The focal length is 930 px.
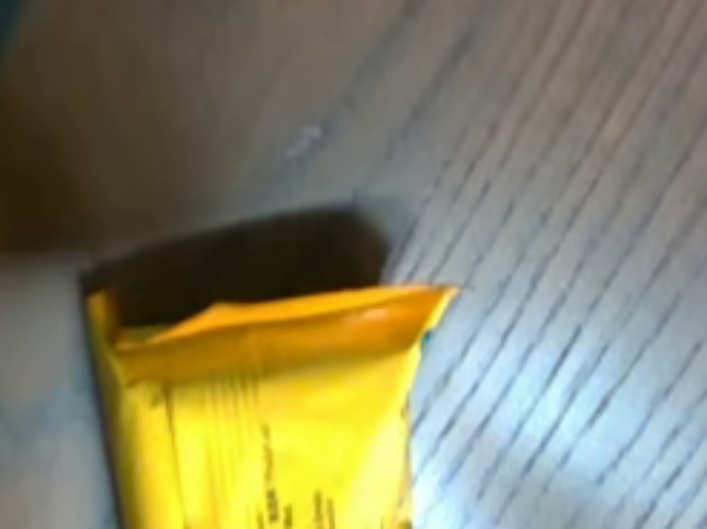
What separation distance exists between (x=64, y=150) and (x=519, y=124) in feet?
0.261

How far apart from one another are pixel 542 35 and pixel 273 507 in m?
0.093

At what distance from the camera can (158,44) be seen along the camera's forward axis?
0.152 meters

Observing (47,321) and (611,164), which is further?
(611,164)

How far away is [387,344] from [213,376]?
28 millimetres

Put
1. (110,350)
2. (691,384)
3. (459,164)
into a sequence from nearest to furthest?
1. (110,350)
2. (459,164)
3. (691,384)

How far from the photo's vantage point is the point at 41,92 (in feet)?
0.485

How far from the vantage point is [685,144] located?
0.184 m

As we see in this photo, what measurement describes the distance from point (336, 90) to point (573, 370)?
2.79 inches

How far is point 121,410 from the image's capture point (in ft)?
0.475

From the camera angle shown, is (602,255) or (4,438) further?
(602,255)

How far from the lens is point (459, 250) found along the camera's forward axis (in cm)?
17.5

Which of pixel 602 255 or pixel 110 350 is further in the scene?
pixel 602 255

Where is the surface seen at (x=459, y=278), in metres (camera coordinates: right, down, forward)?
(0.018, 0.003, 0.177)

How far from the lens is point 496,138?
0.173 meters

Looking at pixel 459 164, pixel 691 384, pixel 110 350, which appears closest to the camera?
pixel 110 350

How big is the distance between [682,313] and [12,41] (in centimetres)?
13.2

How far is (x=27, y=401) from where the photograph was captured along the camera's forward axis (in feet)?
0.515

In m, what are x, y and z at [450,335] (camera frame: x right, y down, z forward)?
(0.017, 0.013, 0.178)

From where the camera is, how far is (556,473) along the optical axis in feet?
0.626

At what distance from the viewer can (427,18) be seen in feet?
0.542

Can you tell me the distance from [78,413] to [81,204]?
0.038m

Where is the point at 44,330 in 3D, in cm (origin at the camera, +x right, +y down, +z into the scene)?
(-5.4, 1.1, 15.5)
